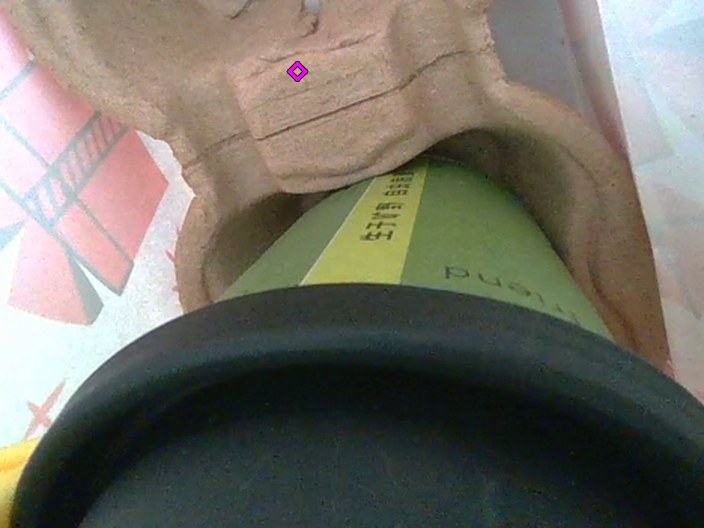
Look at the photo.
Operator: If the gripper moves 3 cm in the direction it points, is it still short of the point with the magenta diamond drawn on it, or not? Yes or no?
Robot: Yes.
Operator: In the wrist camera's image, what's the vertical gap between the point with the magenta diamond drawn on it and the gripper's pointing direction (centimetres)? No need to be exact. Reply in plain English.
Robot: 5 cm up relative to the gripper axis.
